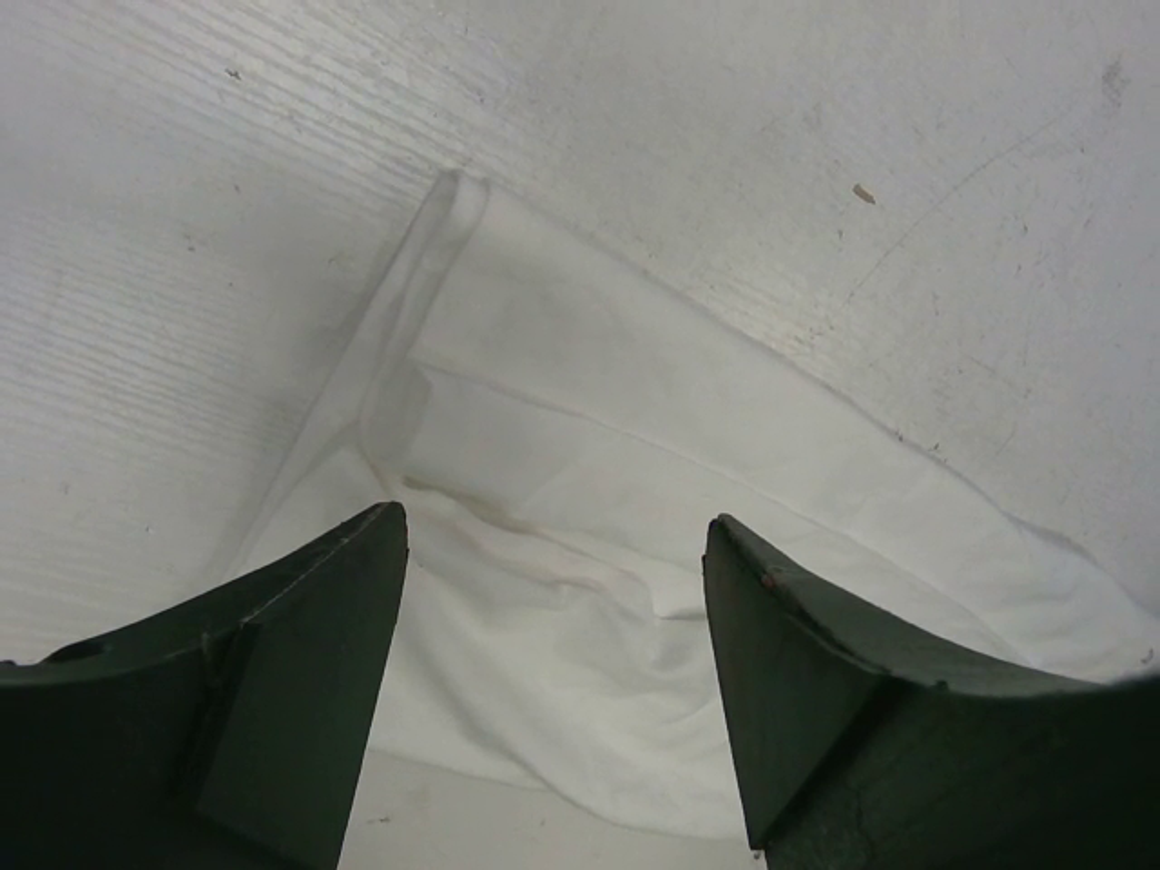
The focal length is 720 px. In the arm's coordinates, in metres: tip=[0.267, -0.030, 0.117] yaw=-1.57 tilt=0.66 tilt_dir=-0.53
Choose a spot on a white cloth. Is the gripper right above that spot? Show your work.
White cloth: at (562, 421)
Where the gripper would land: (453, 400)
Gap right in the image ≈ 0.040 m
Gap up in the image ≈ -0.012 m
Image right, in the arm's axes = (cos(yaw), sin(yaw)) = (cos(-1.57), sin(-1.57)) = (0.001, -1.000)
Image up, in the arm's axes = (-sin(yaw), cos(yaw)) = (1.000, 0.001)
Move = gap right * image right + gap up * image up = 0.040 * (0.001, -1.000) + (-0.012) * (1.000, 0.001) = (-0.012, -0.040) m
Target = tip + move = (0.267, -0.030) + (-0.012, -0.040) = (0.255, -0.070) m
Distance to move = sqrt((-0.012)^2 + (-0.040)^2) = 0.042 m
Lined up (within 0.02 m)? 0.042 >= 0.02, so no
